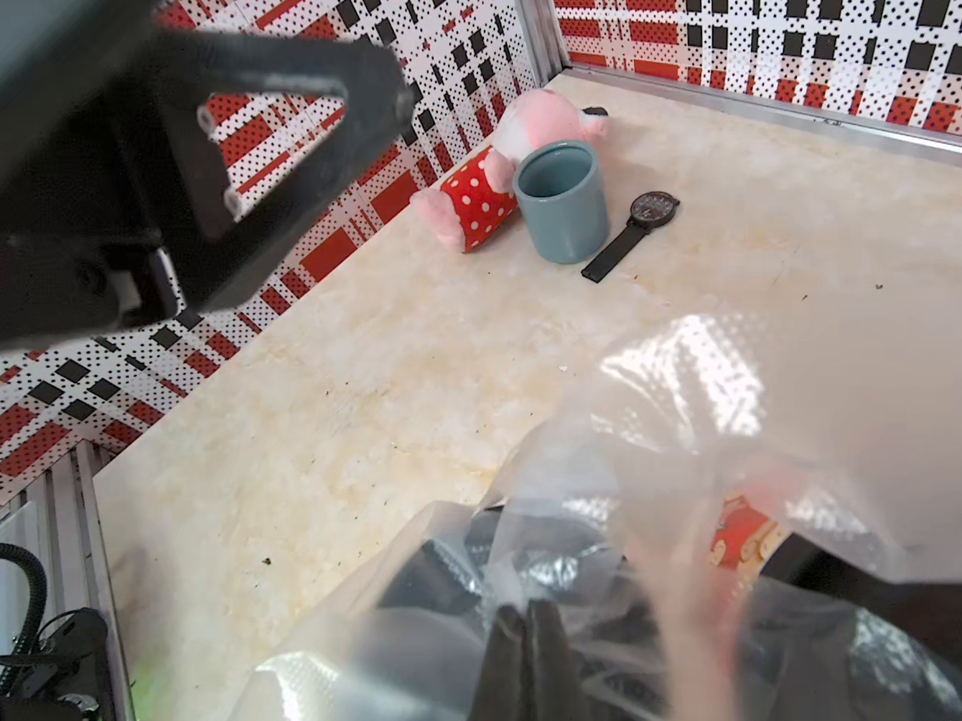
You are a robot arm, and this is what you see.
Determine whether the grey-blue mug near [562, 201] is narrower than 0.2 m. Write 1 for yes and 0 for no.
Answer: 1
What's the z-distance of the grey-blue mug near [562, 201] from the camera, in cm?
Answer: 39.7
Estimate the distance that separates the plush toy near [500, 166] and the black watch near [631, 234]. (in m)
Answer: 0.134
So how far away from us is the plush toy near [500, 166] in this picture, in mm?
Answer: 440
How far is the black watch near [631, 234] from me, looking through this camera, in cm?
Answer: 44.8
